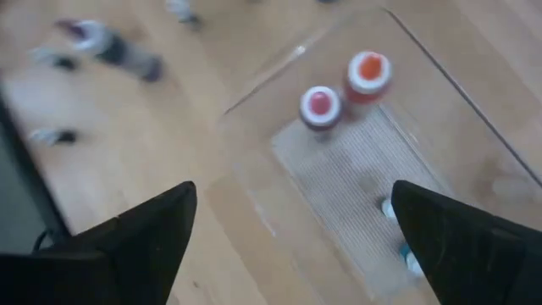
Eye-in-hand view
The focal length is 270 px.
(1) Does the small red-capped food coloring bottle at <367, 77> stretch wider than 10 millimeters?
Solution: yep
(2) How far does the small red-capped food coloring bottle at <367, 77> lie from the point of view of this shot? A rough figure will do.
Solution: approx. 19 centimeters
